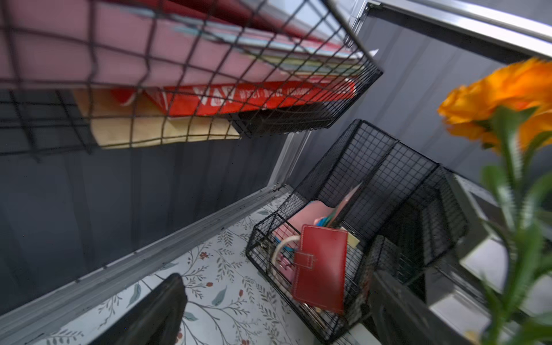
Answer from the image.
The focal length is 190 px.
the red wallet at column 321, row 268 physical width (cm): 7.2
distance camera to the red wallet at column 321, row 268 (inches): 11.3
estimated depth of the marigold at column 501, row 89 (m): 0.129
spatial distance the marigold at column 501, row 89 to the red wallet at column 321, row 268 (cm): 25.7
